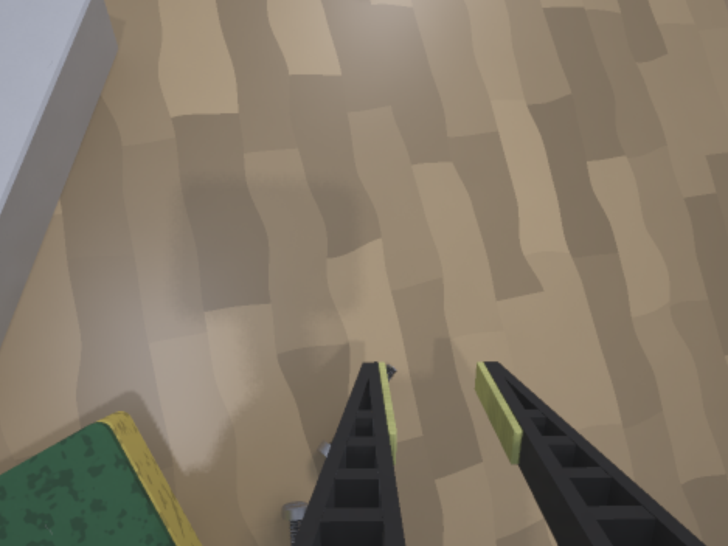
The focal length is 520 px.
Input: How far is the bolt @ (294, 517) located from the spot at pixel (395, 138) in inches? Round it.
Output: roughly 5 inches
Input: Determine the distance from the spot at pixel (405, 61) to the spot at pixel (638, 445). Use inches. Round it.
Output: Somewhere around 6 inches.
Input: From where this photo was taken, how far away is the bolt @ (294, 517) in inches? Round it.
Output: I'd say 6 inches.
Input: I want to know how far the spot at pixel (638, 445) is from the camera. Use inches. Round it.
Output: It's about 7 inches away.
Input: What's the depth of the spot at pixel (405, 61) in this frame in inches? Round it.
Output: Maybe 7 inches.
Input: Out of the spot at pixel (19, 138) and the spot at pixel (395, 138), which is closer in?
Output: The spot at pixel (19, 138) is the nearer one.
